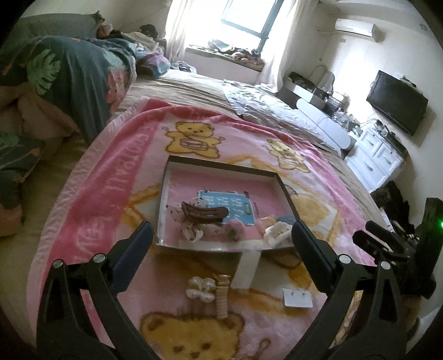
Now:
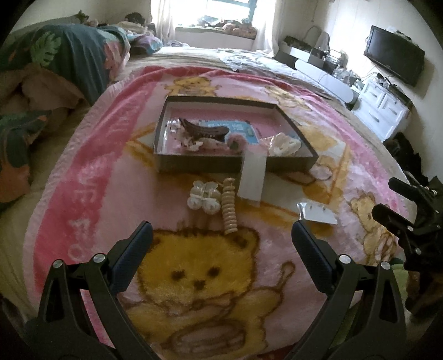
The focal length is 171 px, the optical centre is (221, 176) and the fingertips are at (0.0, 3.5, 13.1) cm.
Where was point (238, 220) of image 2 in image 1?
[229, 307]
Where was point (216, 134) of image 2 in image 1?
[215, 218]
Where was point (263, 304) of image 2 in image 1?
out of view
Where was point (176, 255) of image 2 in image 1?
[176, 334]
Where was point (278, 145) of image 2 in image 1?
[273, 234]
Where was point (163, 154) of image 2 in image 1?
[165, 245]
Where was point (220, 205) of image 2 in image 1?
[215, 296]
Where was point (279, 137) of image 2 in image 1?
[275, 227]
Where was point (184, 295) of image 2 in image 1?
out of view
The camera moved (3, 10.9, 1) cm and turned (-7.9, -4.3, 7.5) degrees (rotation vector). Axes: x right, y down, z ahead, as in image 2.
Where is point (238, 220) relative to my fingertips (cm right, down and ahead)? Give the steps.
Same point in image 1: (229, 307)
Lens distortion: too large to triangulate
Depth: about 22.0 cm
Right of the camera: about 2.3 cm
Down from the camera: about 5.8 cm
From the fingertips = (right, down, depth) - fingertips = (2.3, 5.8, 22.0) - (0.0, 3.5, 13.1) = (2.3, 2.3, 8.9) cm
Would closing now pinch that exact spot? no
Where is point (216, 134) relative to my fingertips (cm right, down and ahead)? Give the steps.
Same point in image 1: (215, 218)
Lens distortion: small
With the camera's turn undone = (215, 218) rotated by (7.9, 4.3, -7.5) degrees = (232, 193)
Parallax in y = 193 - 134 = 59 px
Pixels from centre = 193 - 176 = 17 px
Depth = (focal length * move down - pixels from centre * move ahead) / parallax = (171 * 10.9 - 17 * 1) / 59 = (1863.9 - 17) / 59 = 1846.9 / 59 = 31.3 cm
Right of the camera = (x - centre x) * depth / focal length = (216 - 221) * 31.3 / 171 = -0.9 cm
Down from the camera = (y - centre y) * depth / focal length = (134 - 176) * 31.3 / 171 = -7.7 cm
From the fingertips = (right, down, depth) - fingertips = (-0.9, -7.7, 31.3) - (0.0, 3.5, 13.1) = (-0.9, -11.2, 18.2) cm
Would closing now pinch that exact spot? no
